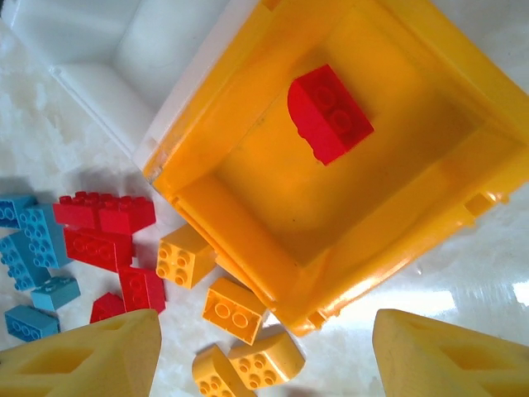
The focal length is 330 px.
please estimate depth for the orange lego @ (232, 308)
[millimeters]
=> 255mm.
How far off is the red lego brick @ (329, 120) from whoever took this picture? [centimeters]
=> 17.4cm.
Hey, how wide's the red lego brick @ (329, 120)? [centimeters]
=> 3.7cm.
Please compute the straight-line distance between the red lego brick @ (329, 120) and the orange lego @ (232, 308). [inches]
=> 6.4in.
